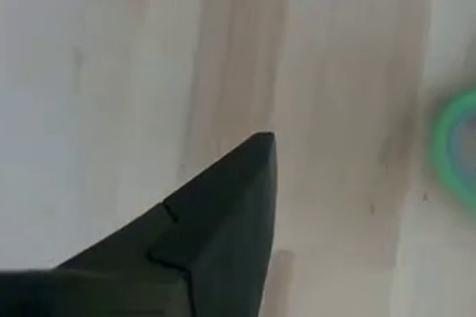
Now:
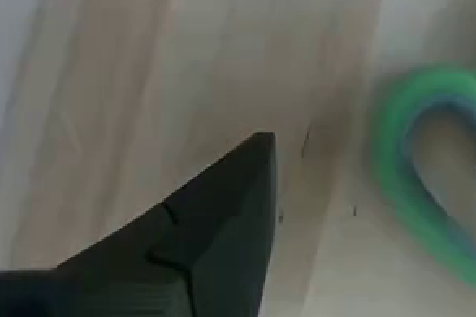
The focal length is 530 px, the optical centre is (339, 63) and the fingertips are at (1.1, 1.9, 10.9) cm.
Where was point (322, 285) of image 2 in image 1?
[407, 256]
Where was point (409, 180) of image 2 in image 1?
[463, 173]
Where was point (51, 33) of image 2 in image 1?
[203, 90]
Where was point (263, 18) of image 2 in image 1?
[345, 62]
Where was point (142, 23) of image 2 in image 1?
[262, 77]
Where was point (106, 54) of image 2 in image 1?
[241, 100]
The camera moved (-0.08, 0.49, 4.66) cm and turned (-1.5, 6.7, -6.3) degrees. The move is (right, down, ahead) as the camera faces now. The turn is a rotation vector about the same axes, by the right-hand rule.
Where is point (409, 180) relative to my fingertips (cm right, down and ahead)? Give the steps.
In image 1: (463, 173)
Lens distortion: small
Corrected for the turn = (463, 173) rotated by (1.5, -6.7, 6.3) degrees = (387, 166)
Parallax in x = 387 - 409 = -22 px
Pixels from centre = 387 - 339 = 48 px
Depth = (focal length * move right - pixels from centre * move ahead) / parallax = (530 * (-0.08) - 48 * 4.66) / (-22) = (-42.4 - 223.68) / (-22) = -266.08 / (-22) = 12.1 cm
Right of the camera = (x - centre x) * depth / focal length = (409 - 339) * 12.1 / 530 = 1.6 cm
Down from the camera = (y - centre y) * depth / focal length = (180 - 63) * 12.1 / 530 = 2.7 cm
From the fingertips = (right, down, depth) - fingertips = (1.6, 2.7, 12.1) - (1.1, 1.9, 10.9) = (0.5, 0.8, 1.2) cm
Between the fingers? maybe
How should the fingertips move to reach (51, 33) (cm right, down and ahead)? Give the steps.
In image 1: (203, 90)
Lens distortion: small
Corrected for the turn = (203, 90) rotated by (1.5, -6.7, 6.3) degrees = (133, 58)
Parallax in x = 133 - 51 = 82 px
Pixels from centre = 133 - 339 = -206 px
Depth = (focal length * move right - pixels from centre * move ahead) / parallax = (530 * (-0.08) - (-206) * 4.66) / 82 = (-42.4 - (-959.96)) / 82 = 917.56 / 82 = 11.2 cm
Right of the camera = (x - centre x) * depth / focal length = (51 - 339) * 11.2 / 530 = -6.1 cm
Down from the camera = (y - centre y) * depth / focal length = (33 - 63) * 11.2 / 530 = -0.6 cm
From the fingertips = (right, down, depth) - fingertips = (-6.1, -0.6, 11.2) - (1.1, 1.9, 10.9) = (-7.2, -2.5, 0.3) cm
Between the fingers? no
